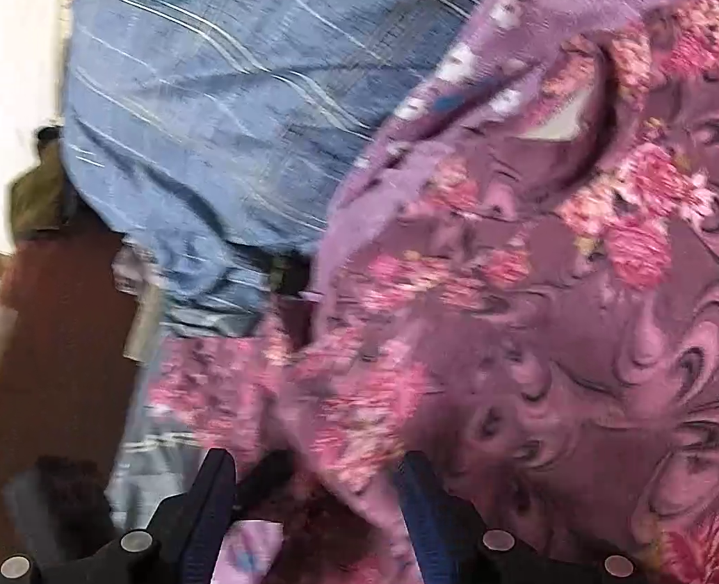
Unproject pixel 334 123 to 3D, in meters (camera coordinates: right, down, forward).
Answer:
(-0.019, -0.149, 0.356)

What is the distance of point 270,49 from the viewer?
1.073 ft

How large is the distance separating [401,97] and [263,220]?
0.754ft

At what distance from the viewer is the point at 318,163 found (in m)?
0.40

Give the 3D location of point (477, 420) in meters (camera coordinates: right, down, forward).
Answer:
(0.042, 0.044, 0.141)

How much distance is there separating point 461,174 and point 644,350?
0.14 m

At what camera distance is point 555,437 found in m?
0.11

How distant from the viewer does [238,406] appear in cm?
45.0

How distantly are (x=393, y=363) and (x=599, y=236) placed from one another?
0.10 meters

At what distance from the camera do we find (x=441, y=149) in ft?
0.86

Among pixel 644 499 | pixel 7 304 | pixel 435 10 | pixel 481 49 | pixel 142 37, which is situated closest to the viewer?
pixel 644 499

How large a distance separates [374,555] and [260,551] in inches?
6.33

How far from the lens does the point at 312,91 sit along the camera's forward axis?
0.34m

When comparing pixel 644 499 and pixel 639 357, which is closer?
pixel 644 499

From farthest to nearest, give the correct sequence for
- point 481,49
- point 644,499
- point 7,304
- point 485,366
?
point 7,304
point 481,49
point 485,366
point 644,499

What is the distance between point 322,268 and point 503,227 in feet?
0.85

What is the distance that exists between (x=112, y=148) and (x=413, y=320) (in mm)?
517

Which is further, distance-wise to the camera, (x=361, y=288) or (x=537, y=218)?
(x=361, y=288)

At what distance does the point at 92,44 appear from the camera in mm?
379

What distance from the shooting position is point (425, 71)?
0.29 metres

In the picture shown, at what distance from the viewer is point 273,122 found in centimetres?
38.1

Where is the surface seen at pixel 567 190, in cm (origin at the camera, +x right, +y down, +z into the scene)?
(8.1, -4.1, 14.9)

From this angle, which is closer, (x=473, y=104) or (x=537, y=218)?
(x=537, y=218)
